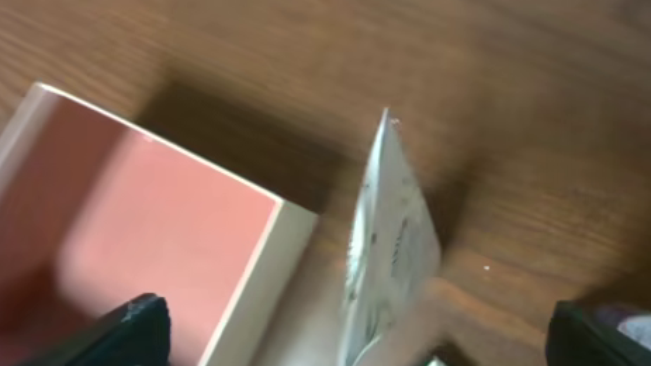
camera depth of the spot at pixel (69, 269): 0.383 m
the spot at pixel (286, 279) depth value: 0.335 m
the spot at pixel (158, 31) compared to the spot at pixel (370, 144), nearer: the spot at pixel (370, 144)
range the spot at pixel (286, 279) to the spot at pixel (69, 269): 0.185 m
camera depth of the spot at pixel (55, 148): 0.334 m
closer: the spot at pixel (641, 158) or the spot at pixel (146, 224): the spot at pixel (641, 158)
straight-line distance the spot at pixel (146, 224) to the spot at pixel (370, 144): 0.190 m
